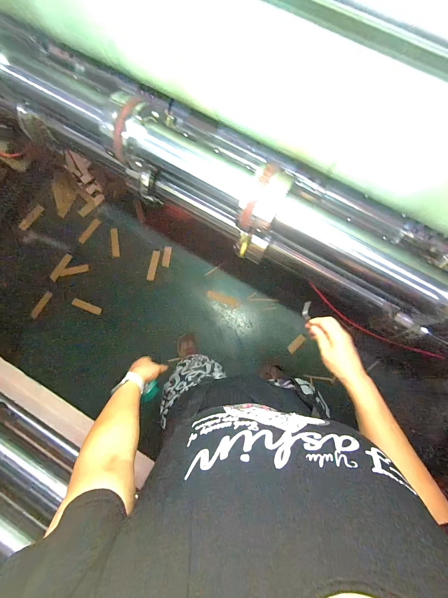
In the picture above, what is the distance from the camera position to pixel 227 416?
27.6 centimetres

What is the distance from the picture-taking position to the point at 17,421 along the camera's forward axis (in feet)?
2.246

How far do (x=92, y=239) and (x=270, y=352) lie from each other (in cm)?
120.3

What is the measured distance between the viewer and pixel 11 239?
1.407 meters

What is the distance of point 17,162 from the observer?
1302 mm

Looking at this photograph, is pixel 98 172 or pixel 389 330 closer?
pixel 389 330

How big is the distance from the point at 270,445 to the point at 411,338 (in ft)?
1.681

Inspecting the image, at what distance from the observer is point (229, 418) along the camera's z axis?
0.888 feet

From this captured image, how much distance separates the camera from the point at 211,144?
2.234ft

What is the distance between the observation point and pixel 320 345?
0.461 m

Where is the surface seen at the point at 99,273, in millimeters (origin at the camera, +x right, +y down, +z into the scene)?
(-733, -149, 1490)

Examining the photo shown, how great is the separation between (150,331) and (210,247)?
59.0 cm

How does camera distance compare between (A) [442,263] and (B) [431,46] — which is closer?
(B) [431,46]

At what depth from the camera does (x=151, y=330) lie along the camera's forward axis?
4.758 ft

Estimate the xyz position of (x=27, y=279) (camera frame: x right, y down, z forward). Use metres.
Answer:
(-1.090, -0.109, 1.407)

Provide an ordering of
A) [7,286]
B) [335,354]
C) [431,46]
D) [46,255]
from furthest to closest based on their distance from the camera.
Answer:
1. [46,255]
2. [7,286]
3. [335,354]
4. [431,46]

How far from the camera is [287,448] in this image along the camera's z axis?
245 millimetres

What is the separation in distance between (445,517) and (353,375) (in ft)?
0.665

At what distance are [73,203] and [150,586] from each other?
1732 millimetres

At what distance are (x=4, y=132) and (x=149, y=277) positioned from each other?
0.914 metres

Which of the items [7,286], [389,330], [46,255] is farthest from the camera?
[46,255]

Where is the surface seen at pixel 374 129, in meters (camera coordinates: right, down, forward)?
(0.309, -0.349, 0.520)

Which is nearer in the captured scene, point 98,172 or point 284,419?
point 284,419
